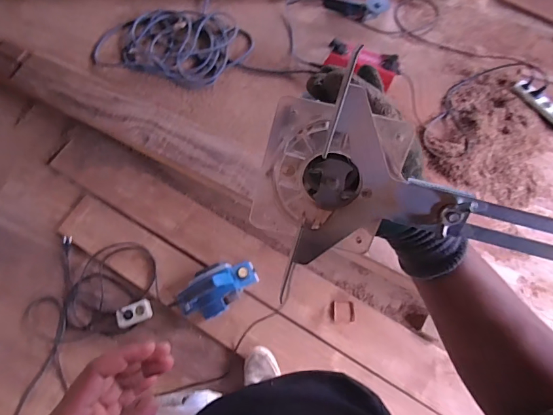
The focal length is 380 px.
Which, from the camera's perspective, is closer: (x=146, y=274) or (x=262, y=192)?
(x=262, y=192)

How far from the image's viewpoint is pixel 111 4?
1.57 metres

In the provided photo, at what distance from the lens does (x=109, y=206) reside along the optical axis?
1334 mm

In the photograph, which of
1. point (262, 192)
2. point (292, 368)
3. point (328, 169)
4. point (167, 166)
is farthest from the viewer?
point (167, 166)

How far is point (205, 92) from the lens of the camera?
1529 millimetres

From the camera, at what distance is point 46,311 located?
1.22m

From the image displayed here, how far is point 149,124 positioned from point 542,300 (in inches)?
57.09

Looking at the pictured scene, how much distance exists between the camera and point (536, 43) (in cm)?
164.1

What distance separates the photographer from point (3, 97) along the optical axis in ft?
4.62

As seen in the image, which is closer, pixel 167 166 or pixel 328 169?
pixel 328 169

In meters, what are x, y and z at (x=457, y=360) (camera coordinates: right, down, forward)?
(0.168, 0.144, 0.392)

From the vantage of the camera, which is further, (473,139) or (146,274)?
(473,139)

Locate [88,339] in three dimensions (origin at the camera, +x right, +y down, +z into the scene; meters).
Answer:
(-0.612, 0.427, 1.193)

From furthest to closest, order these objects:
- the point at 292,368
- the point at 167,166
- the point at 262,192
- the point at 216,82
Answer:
the point at 216,82
the point at 167,166
the point at 292,368
the point at 262,192

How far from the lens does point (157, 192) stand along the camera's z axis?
1.35 m

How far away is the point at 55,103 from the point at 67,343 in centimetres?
89.2

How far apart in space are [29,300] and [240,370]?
737mm

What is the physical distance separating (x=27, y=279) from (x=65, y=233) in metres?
0.19

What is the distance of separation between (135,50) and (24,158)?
24.60 inches

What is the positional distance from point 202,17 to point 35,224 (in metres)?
1.08

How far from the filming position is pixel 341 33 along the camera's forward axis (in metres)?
1.59

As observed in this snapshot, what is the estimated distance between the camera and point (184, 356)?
1.22 meters

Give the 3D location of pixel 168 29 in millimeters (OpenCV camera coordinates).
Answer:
(-472, -775, 1600)
